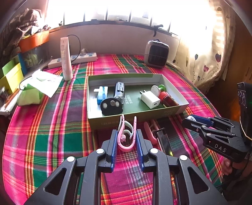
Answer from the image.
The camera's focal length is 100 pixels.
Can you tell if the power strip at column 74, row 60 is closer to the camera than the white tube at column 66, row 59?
no
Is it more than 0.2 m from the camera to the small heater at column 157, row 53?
yes
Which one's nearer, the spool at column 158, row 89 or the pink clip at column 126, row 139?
pink clip
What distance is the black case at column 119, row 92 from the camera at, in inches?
8.8
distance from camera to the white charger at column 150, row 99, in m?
0.222
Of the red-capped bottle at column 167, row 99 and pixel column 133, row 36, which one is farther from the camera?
pixel column 133, row 36
